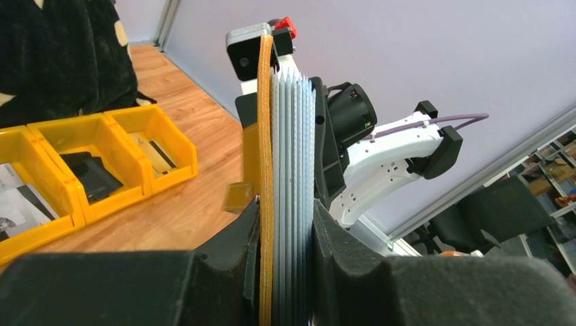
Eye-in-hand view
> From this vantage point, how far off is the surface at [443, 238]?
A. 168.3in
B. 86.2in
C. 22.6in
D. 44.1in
B
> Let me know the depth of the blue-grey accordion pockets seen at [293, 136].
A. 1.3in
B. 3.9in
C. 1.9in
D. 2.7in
B
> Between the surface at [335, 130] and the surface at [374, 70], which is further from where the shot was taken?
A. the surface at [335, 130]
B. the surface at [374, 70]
B
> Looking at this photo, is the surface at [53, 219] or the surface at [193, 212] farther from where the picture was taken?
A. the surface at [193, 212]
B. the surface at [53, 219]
A
